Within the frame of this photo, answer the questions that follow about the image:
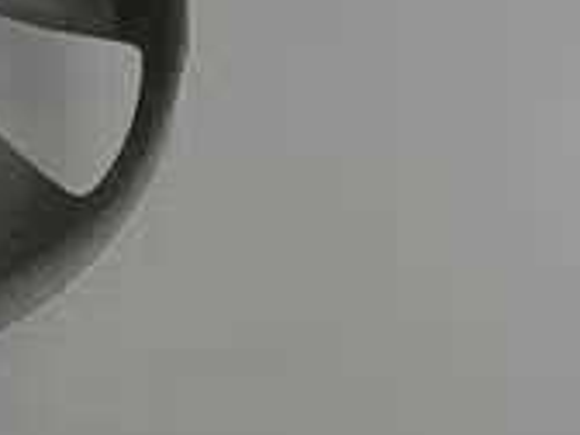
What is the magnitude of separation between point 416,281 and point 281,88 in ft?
0.40

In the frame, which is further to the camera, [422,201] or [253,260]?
[422,201]

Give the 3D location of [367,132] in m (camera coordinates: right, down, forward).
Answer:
(0.039, -0.044, 0.422)

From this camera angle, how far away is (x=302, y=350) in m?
0.37

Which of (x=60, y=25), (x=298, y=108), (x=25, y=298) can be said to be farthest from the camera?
(x=298, y=108)

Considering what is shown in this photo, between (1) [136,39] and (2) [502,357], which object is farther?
(2) [502,357]

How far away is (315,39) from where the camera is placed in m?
0.43

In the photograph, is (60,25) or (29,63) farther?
(29,63)

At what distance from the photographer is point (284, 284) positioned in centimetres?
37.5

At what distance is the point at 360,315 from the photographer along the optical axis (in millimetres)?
388

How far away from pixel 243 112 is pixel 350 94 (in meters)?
0.06

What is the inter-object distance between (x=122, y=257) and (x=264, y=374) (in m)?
0.09

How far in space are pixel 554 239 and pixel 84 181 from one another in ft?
0.87

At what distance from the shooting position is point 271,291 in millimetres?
371

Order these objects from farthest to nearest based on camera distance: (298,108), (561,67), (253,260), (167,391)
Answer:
(561,67)
(298,108)
(253,260)
(167,391)

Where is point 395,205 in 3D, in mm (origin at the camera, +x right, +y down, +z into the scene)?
(53, -5, 416)

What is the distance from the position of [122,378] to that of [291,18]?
216 mm

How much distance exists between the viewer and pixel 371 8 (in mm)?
448

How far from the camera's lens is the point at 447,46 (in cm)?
46.2

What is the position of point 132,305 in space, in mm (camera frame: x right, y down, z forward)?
(-73, 41, 340)

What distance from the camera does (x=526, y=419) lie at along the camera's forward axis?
410mm

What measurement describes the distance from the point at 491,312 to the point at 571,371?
0.183ft

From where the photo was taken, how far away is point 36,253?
251mm
